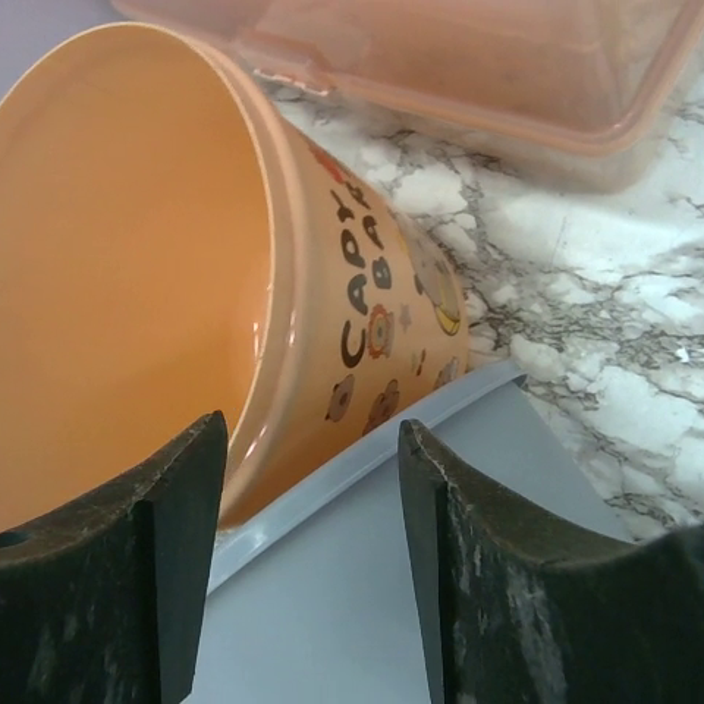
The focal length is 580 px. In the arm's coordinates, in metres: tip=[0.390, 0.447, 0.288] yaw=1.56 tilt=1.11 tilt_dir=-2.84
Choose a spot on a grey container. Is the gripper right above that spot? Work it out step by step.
Grey container: at (313, 616)
Spot straight below the gripper: (542, 436)
Error right in the image: about -0.022 m
Error up in the image: about -0.057 m
Image right, in the arm's axes = (cos(yaw), sin(yaw)) = (cos(1.56), sin(1.56)) = (0.011, 1.000)
Image up, in the arm's axes = (-sin(yaw), cos(yaw)) = (-1.000, 0.011)
Move = error right * image right + error up * image up = -0.022 * (0.011, 1.000) + (-0.057) * (-1.000, 0.011) = (0.057, -0.023) m
Goal = tip + move = (0.390, 0.447) + (0.057, -0.023) = (0.447, 0.424) m
Length of the move = sqrt(0.057^2 + (-0.023)^2) = 0.061 m
Lined up (within 0.02 m)? 0.061 >= 0.02, so no
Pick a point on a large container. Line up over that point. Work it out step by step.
Large container: at (566, 88)
Spot straight below the gripper: (542, 436)
Error right in the image: about 0.053 m
Error up in the image: about 0.144 m
Image right, in the arm's axes = (cos(yaw), sin(yaw)) = (cos(1.56), sin(1.56)) = (0.011, 1.000)
Image up, in the arm's axes = (-sin(yaw), cos(yaw)) = (-1.000, 0.011)
Move = error right * image right + error up * image up = 0.053 * (0.011, 1.000) + 0.144 * (-1.000, 0.011) = (-0.143, 0.055) m
Goal = tip + move = (0.390, 0.447) + (-0.143, 0.055) = (0.247, 0.502) m
Length of the move = sqrt((-0.143)^2 + 0.055^2) = 0.153 m
Lined up before moving (within 0.02 m)? 0.153 >= 0.02, so no
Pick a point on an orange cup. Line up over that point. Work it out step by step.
Orange cup: at (159, 260)
Spot straight below the gripper: (542, 436)
Error right in the image: about -0.200 m
Error up in the image: about 0.117 m
Image right, in the arm's axes = (cos(yaw), sin(yaw)) = (cos(1.56), sin(1.56)) = (0.011, 1.000)
Image up, in the arm's axes = (-sin(yaw), cos(yaw)) = (-1.000, 0.011)
Move = error right * image right + error up * image up = -0.200 * (0.011, 1.000) + 0.117 * (-1.000, 0.011) = (-0.119, -0.199) m
Goal = tip + move = (0.390, 0.447) + (-0.119, -0.199) = (0.271, 0.248) m
Length of the move = sqrt((-0.119)^2 + (-0.199)^2) = 0.232 m
Lined up before moving (within 0.02 m)? 0.232 >= 0.02, so no
